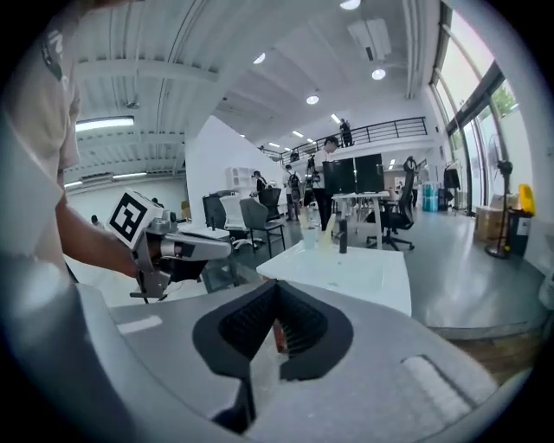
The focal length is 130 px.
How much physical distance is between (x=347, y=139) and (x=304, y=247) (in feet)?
21.979

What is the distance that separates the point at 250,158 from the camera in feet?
14.149

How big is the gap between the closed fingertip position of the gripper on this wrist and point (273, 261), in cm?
55.9

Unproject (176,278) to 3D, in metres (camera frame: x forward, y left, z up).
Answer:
(0.182, 0.176, -0.105)

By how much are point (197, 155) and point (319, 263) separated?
3.181 meters

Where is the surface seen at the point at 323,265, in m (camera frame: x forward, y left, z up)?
(0.553, -0.206, -0.215)

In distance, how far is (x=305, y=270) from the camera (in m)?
0.530

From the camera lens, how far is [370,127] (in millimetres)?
4305

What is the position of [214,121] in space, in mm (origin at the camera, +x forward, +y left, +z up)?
(3103, 1858, 2826)

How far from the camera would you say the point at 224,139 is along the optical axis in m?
3.461

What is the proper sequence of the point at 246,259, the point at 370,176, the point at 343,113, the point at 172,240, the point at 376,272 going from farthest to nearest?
1. the point at 343,113
2. the point at 246,259
3. the point at 370,176
4. the point at 376,272
5. the point at 172,240

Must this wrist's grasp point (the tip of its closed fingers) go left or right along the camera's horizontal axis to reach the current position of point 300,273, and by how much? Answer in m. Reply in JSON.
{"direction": "right", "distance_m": 0.103}

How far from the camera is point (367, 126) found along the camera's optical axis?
4350 mm

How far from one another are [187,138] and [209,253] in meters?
3.313

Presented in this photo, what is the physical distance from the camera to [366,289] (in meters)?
0.347

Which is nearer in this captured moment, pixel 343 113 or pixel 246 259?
pixel 246 259

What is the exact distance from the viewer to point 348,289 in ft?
1.214

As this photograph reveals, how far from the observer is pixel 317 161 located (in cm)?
177.1

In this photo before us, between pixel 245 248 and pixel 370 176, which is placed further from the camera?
pixel 245 248

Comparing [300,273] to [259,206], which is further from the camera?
[259,206]

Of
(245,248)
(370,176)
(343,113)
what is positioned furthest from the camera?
(343,113)

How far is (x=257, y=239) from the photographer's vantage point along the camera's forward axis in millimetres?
2324

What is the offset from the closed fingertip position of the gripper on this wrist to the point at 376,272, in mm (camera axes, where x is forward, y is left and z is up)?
(307, -388, -161)

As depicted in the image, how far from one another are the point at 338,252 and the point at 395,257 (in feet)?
0.924

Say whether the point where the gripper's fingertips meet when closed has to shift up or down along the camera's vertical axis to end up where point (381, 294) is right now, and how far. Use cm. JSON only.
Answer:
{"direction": "down", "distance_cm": 18.4}

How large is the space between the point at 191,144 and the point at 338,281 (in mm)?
3381

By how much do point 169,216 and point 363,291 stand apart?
21.32 inches
